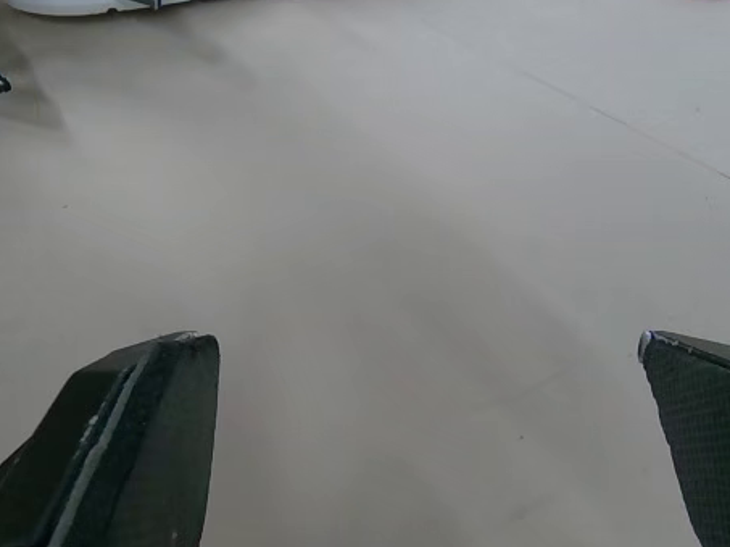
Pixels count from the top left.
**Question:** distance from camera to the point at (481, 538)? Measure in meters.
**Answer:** about 0.124 m

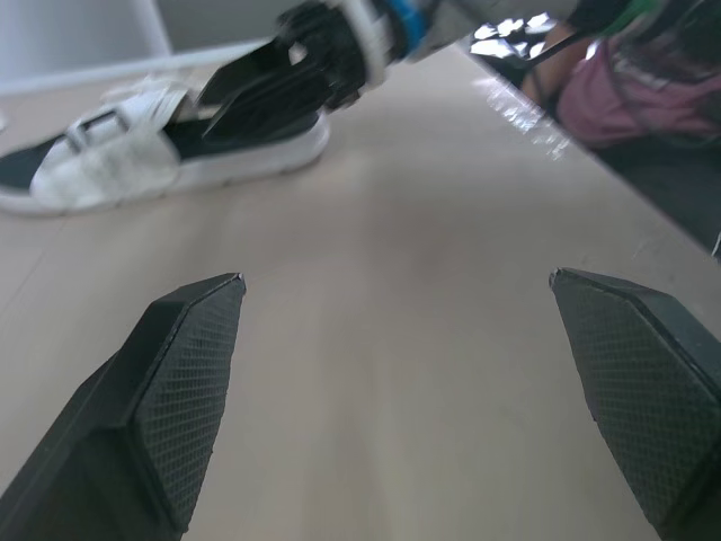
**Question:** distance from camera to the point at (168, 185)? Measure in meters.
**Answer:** about 0.329 m

